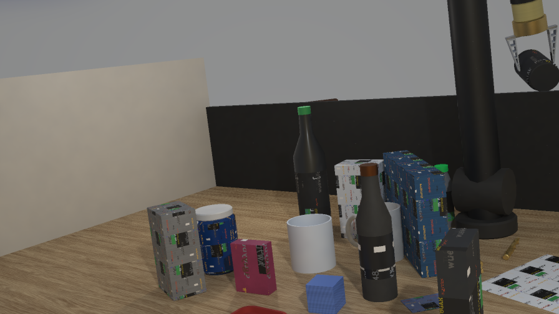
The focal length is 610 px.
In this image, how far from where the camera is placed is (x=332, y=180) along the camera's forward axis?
1.811 meters

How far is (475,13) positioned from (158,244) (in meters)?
0.760

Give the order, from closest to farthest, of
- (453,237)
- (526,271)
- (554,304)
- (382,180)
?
1. (453,237)
2. (554,304)
3. (526,271)
4. (382,180)

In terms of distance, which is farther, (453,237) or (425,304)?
(425,304)

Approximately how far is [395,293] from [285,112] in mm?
931

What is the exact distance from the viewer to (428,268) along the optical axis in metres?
1.109

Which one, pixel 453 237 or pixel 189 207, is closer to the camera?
pixel 453 237

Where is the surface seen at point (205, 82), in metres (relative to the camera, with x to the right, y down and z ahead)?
(-0.253, -0.255, 2.094)

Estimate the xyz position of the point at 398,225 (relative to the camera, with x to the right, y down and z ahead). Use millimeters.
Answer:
(234, 134, 1204)

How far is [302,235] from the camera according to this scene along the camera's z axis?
1.188 m

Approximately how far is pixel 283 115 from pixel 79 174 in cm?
62.3

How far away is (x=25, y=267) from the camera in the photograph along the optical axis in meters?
1.449

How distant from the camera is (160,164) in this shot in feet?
6.411

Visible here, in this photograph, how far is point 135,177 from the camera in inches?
74.08

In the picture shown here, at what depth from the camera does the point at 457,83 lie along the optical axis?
49.58 inches

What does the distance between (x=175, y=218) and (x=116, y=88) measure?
0.823 m

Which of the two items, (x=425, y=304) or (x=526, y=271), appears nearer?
(x=425, y=304)

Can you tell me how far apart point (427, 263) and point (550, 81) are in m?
0.721

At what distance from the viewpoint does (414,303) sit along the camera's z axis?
1.006m

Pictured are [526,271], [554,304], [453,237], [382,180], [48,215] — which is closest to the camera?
[453,237]

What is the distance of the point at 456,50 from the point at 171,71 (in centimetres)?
102.7

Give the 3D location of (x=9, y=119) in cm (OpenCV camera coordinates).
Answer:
(-69.6, -9.6, 157.7)

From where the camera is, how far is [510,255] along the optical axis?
1.155m
